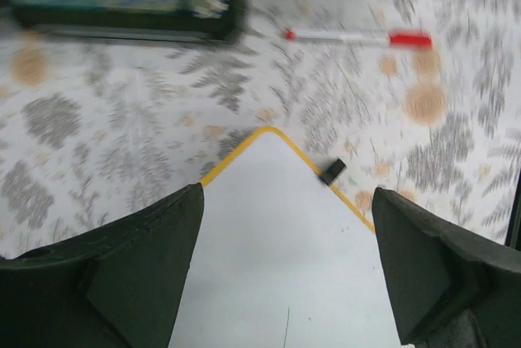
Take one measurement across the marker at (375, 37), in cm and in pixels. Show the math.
Actual span ~ 14.5 cm
Opposite edges: (283, 35), (430, 39)
Span in the image = sqrt((430 - 283)**2 + (39 - 35)**2) = 147 px
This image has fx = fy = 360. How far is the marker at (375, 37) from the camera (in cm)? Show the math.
Distance = focal length * actual span / span in the image = 360 * 14.5 / 147 = 35.5 cm
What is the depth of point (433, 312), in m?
0.09
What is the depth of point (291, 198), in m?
0.31
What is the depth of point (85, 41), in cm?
36.3
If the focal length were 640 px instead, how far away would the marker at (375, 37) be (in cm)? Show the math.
Distance = focal length * actual span / span in the image = 640 * 14.5 / 147 = 63.1 cm
